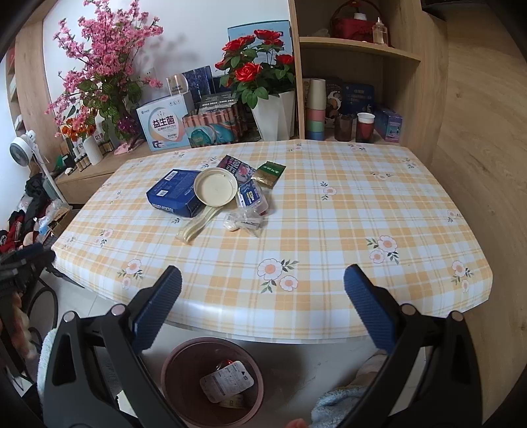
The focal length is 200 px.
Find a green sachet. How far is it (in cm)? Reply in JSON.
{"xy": [270, 171], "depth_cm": 49.8}
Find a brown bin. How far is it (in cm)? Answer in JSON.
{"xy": [166, 368], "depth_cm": 35.5}
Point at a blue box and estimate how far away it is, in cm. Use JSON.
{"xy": [176, 193], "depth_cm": 43.0}
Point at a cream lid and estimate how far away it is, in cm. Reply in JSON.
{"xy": [215, 187], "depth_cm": 42.7}
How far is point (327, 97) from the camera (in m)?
0.70
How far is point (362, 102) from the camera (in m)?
0.74
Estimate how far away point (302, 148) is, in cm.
60.5
